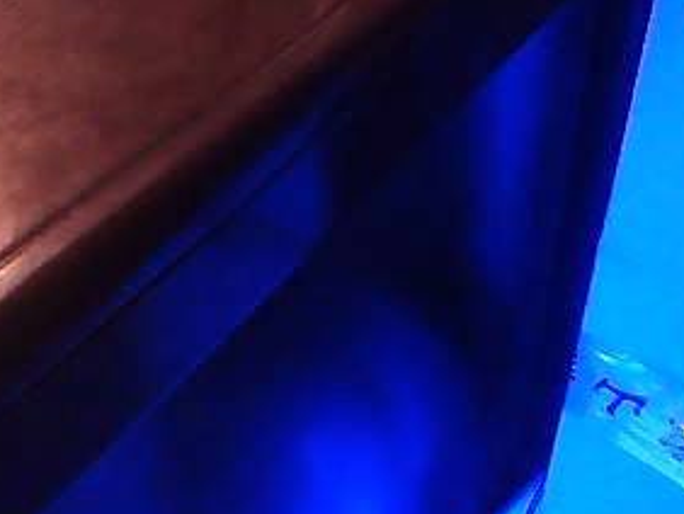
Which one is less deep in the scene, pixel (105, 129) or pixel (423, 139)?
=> Pixel (105, 129).
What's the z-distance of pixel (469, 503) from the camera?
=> 87.7 cm.
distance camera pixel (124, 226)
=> 26.5 cm.
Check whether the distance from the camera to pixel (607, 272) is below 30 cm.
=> No.
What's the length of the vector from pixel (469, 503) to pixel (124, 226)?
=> 66.2 cm.
